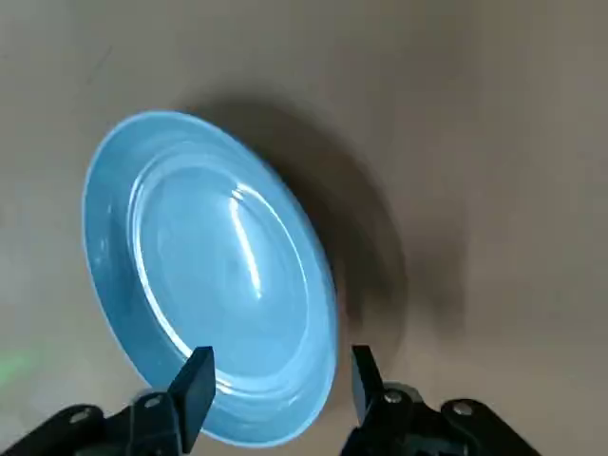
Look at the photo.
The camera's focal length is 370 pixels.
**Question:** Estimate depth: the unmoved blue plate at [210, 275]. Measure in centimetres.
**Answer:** Around 21.0 centimeters.

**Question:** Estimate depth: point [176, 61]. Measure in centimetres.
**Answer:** Around 19.6 centimeters.

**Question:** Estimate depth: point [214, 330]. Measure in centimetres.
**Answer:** Around 21.9 centimeters.

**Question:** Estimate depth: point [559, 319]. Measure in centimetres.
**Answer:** Around 13.0 centimeters.

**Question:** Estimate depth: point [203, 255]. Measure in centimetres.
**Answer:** Around 20.8 centimeters.

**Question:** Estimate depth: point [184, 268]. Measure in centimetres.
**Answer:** Around 21.9 centimeters.

